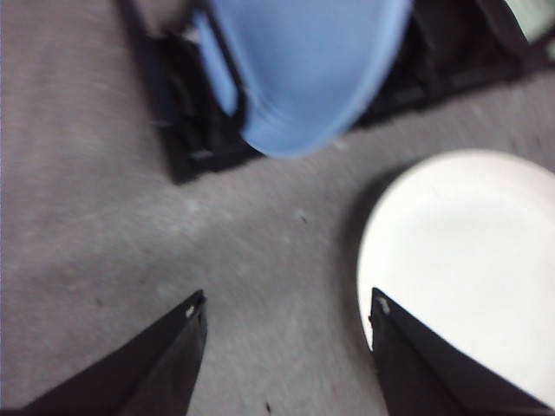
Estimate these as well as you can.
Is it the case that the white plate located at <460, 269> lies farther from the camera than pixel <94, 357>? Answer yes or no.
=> yes
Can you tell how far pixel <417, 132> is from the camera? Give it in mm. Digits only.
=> 328
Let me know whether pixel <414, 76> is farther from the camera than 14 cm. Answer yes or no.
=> yes
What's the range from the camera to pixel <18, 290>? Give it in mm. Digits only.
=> 250
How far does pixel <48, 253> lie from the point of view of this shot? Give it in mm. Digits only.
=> 259
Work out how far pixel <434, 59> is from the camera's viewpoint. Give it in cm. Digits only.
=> 31.2
